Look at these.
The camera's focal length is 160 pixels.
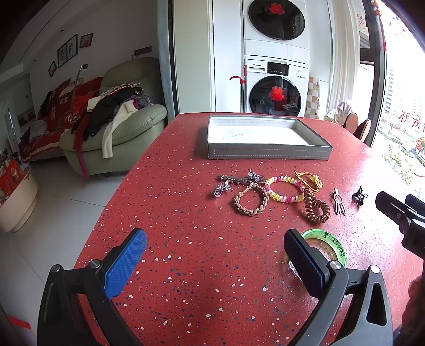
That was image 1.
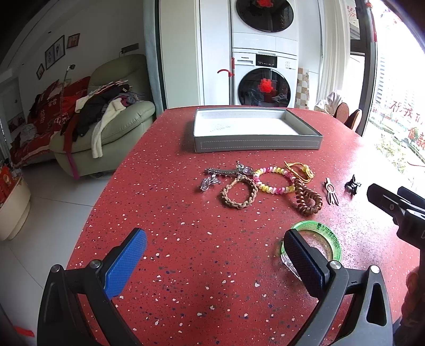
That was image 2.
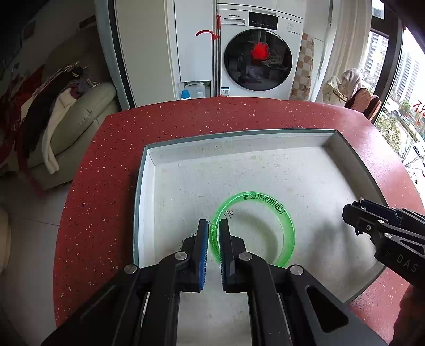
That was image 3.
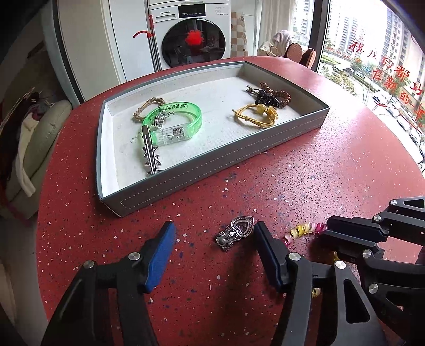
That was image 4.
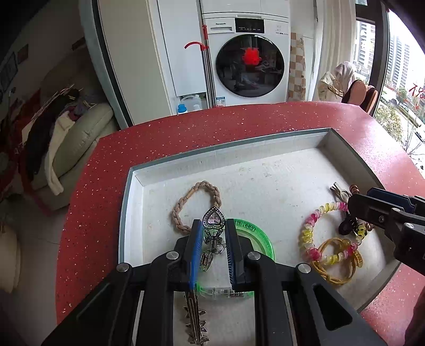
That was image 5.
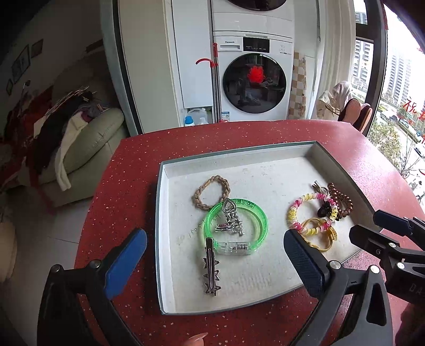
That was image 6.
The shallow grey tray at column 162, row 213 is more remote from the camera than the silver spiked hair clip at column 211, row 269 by 5.0 centimeters.
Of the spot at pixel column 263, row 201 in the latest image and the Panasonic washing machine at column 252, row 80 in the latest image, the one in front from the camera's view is the spot at pixel column 263, row 201 in the latest image.
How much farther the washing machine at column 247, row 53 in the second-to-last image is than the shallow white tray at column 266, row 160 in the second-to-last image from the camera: 61.6 centimeters.
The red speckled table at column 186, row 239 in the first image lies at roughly 18.6 centimeters from the camera.
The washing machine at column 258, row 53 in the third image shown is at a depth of 82.0 centimeters.
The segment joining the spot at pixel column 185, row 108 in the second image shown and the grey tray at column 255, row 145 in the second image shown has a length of 41.6 centimeters.
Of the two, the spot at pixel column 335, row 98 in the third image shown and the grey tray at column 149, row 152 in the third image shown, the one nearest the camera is the grey tray at column 149, row 152 in the third image shown.
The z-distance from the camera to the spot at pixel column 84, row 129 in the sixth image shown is 64.5 centimeters.
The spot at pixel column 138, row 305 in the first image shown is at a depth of 11.7 centimeters.
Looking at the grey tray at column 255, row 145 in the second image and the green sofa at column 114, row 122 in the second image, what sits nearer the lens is the grey tray.
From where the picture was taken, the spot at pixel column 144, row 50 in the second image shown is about 134.0 centimeters away.
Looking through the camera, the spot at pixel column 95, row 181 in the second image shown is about 114.1 centimeters away.
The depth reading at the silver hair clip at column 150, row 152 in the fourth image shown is 15.3 centimeters.
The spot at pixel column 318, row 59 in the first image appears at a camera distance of 103.8 centimeters.
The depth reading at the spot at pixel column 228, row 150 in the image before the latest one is 19.0 centimeters.
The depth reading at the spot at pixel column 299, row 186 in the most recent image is 23.4 centimeters.
